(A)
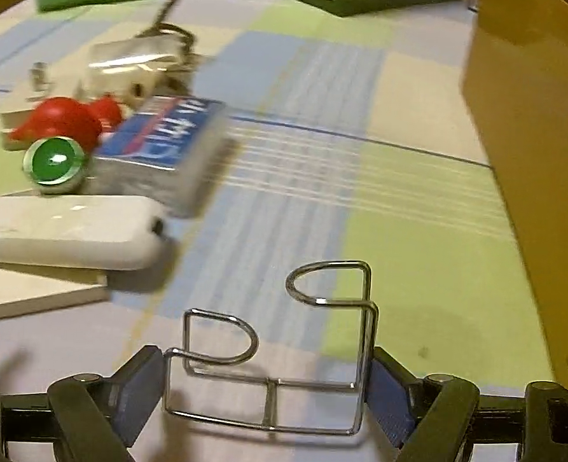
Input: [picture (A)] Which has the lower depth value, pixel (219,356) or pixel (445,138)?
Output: pixel (219,356)
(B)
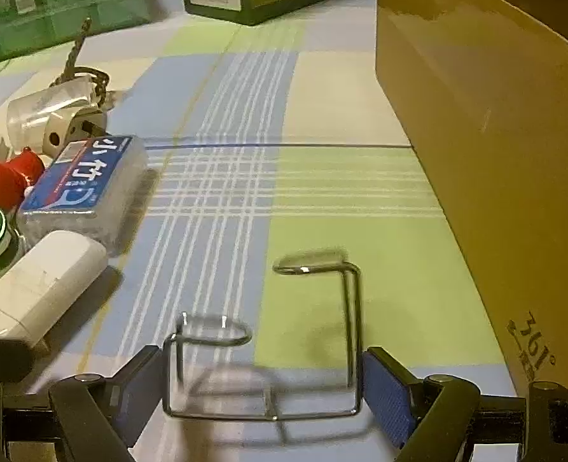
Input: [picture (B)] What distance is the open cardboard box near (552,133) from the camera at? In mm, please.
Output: about 134 mm
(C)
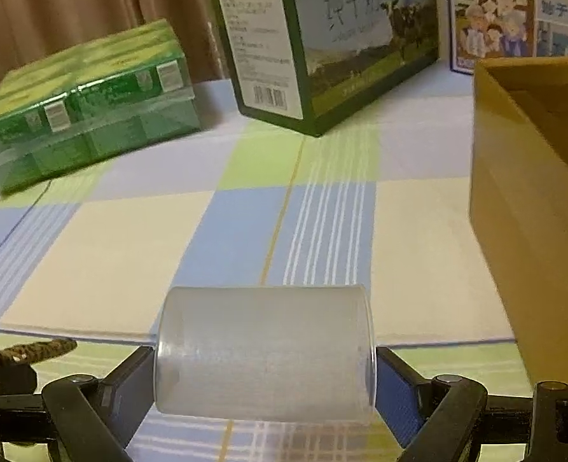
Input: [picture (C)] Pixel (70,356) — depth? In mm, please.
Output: about 306 mm
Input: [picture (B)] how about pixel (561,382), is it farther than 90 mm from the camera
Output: yes
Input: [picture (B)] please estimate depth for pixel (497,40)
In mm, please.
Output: about 160 mm
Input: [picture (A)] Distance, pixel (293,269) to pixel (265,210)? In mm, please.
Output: about 45 mm
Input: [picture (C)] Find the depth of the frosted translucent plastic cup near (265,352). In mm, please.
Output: about 133 mm
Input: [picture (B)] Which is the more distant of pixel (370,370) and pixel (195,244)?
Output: pixel (195,244)
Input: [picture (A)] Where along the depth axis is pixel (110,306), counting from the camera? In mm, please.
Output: about 200 mm
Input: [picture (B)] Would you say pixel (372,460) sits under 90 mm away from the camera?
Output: no
